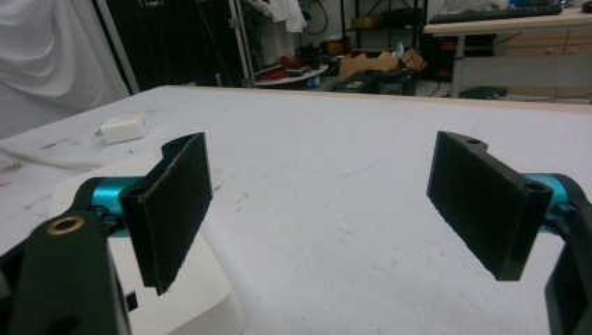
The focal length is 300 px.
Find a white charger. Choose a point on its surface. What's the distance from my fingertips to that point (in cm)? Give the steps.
Where the fingertips would meet: at (319, 184), depth ~ 11.2 cm
White charger: at (124, 129), depth ~ 41.0 cm
Ahead = object depth - fingertip depth = 41.0 - 11.2 = 29.8 cm
Right of the fingertips ~ -24.1 cm
Down from the fingertips ~ -5.8 cm
Total distance = sqrt(ahead**2 + right**2 + down**2) = sqrt(29.8**2 + (-24.1)**2 + (-5.8)**2) = 38.8 cm
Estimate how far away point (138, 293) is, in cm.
14.5
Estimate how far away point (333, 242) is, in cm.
20.0
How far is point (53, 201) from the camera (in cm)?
23.5
